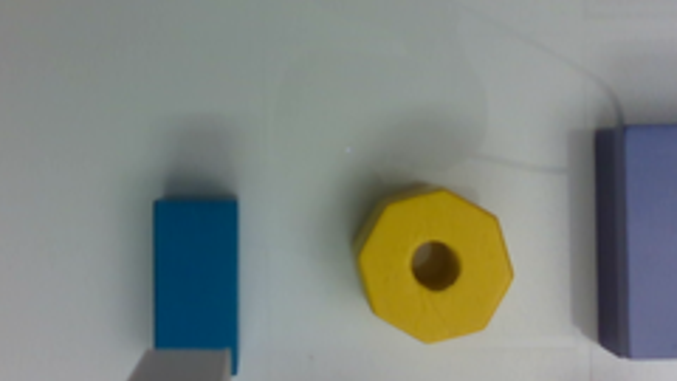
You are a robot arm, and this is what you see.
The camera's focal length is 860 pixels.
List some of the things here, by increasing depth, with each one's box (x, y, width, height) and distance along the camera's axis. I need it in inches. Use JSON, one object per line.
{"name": "blue rectangular block", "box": [152, 198, 88, 177], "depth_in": 11.7}
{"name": "yellow heptagonal block", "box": [355, 189, 158, 155], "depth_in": 12.2}

